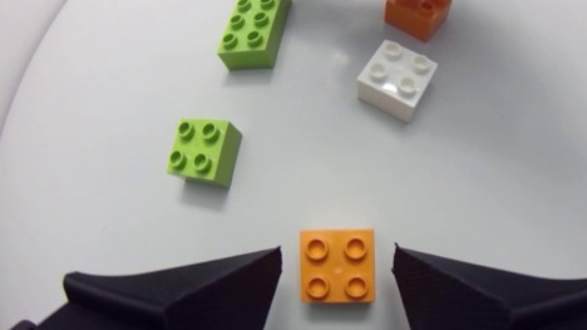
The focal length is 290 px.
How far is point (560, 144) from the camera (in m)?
0.136
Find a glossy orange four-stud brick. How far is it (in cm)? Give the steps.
Pixel: (336, 266)
Edges: (300, 266), (374, 266)
Apparent size = 374 - 300 = 74 px
Real size ~ 3.1 cm
Depth = focal length * real size / apparent size = 290 * 3.1 / 74 = 12.1 cm
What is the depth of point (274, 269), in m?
0.120
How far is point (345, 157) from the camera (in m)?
0.144
